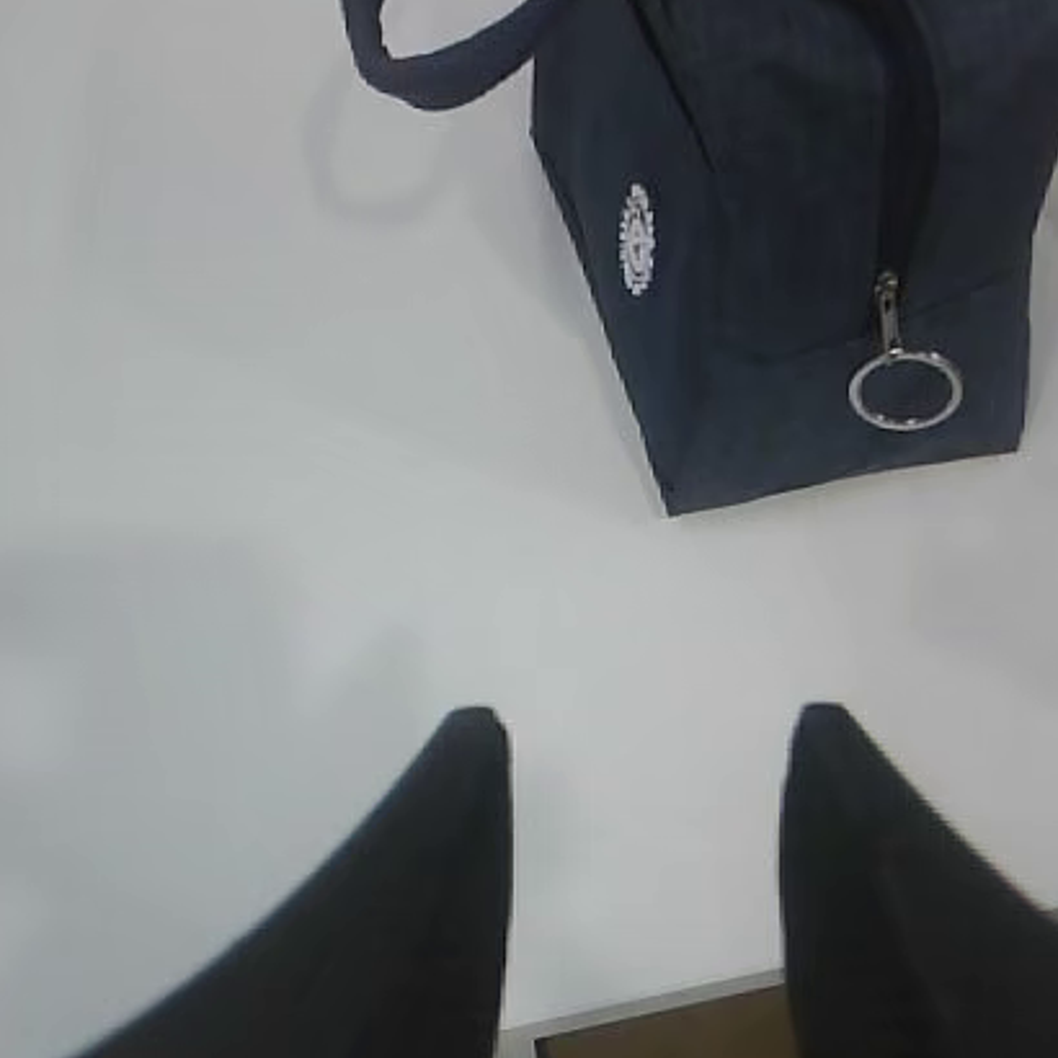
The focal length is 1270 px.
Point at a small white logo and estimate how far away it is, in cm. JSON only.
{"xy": [638, 212], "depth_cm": 41.1}
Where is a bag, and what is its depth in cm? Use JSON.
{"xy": [806, 89], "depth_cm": 30.7}
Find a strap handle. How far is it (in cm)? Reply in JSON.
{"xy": [455, 76], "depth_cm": 36.7}
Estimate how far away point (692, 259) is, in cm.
35.7
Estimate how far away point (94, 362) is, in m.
0.51
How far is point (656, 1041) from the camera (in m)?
0.34
